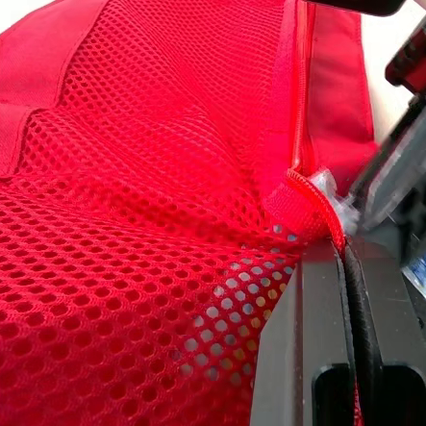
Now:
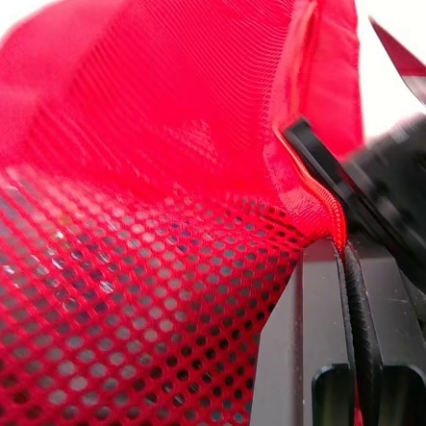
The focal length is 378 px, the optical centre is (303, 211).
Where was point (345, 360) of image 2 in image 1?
on the gripper
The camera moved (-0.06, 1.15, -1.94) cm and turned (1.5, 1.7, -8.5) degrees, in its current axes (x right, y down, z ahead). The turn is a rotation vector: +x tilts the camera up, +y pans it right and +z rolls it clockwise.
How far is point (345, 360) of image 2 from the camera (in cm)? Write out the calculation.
In image 1: it moves with the camera, so can't triangulate
Depth by eye ≈ 5.7 cm
